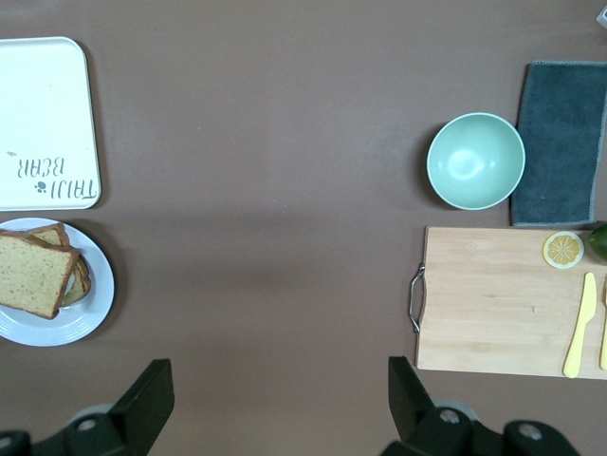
- Is the spot at pixel (258, 282) less than 100 centimetres from the camera? Answer yes or no.
= Yes
- Is the spot at pixel (82, 29) less than 80 centimetres from the camera? Answer yes or no.
= Yes
- Is the spot at pixel (304, 88) less than 100 centimetres from the camera? Answer yes or no.
= Yes
- Is the spot at pixel (271, 352) less than 100 centimetres from the camera? Answer yes or no.
= Yes
- Is the spot at pixel (358, 156) less than 40 centimetres from the camera? Answer yes or no.
= No
- Is the spot at pixel (125, 56) less than 90 centimetres from the camera? Answer yes or no.
= Yes
- Straight-line distance, the spot at pixel (82, 29) to the spot at pixel (271, 352) in centimetres? Number only.
= 59.8
